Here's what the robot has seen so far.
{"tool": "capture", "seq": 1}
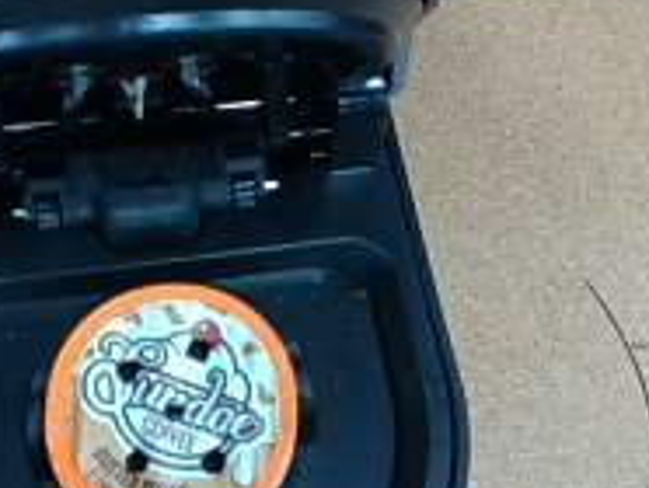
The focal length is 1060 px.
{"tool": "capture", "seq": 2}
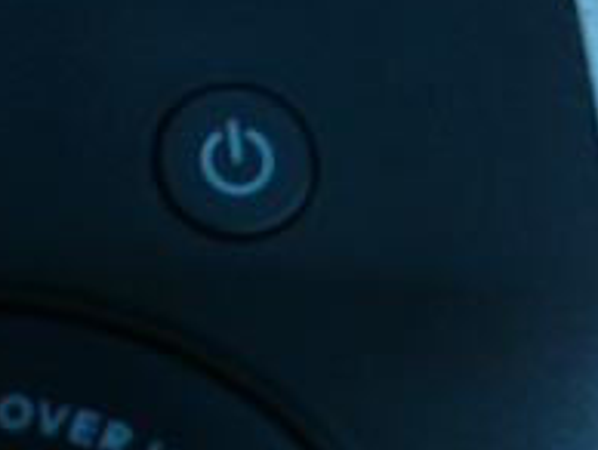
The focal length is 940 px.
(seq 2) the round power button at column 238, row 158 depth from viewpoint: 0.07 m
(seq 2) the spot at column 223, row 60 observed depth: 0.07 m
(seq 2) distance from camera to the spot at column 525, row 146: 0.08 m
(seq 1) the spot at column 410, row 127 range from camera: 0.58 m
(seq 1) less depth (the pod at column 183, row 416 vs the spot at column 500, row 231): the pod at column 183, row 416
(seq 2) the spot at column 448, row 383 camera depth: 0.07 m
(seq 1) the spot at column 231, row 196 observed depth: 0.23 m
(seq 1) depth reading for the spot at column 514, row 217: 0.56 m
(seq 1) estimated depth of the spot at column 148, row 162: 0.23 m
